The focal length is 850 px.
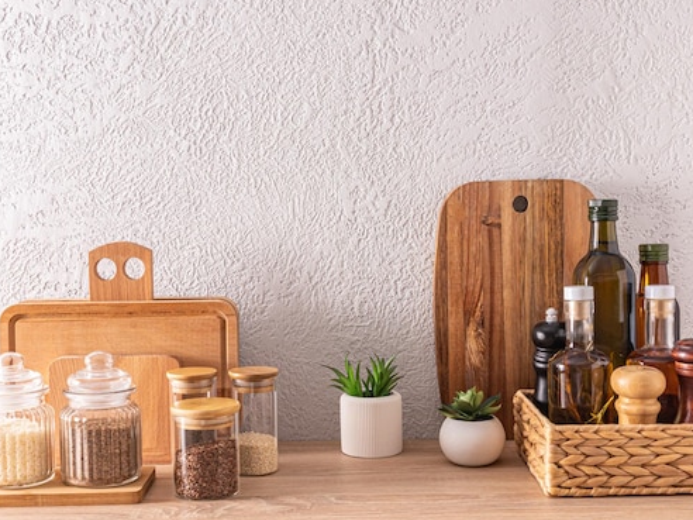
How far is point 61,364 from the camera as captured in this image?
1163 millimetres

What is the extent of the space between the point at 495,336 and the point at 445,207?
0.66ft

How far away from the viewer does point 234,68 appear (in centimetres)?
126

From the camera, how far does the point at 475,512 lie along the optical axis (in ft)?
3.10

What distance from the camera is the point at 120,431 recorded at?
3.38 ft

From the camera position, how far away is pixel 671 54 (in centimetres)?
127

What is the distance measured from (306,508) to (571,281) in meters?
0.53

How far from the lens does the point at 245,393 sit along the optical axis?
3.73 feet

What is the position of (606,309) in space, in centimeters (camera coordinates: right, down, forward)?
(35, 7, 115)

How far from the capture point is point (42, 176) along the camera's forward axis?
1.26 metres

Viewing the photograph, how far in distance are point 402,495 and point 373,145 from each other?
0.52m

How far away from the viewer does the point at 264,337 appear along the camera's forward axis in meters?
1.27

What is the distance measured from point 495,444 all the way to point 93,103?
76 centimetres

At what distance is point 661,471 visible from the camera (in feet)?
3.27

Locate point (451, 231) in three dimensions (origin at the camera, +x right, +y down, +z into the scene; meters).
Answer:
(0.15, -0.04, 1.25)

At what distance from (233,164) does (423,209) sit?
0.96 feet

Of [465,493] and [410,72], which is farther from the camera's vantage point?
[410,72]

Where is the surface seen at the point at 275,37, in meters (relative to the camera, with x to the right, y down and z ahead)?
(-0.11, -0.33, 1.26)

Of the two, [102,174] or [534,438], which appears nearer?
[534,438]

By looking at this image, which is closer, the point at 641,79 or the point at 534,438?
the point at 534,438

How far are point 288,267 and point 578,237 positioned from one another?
43 centimetres
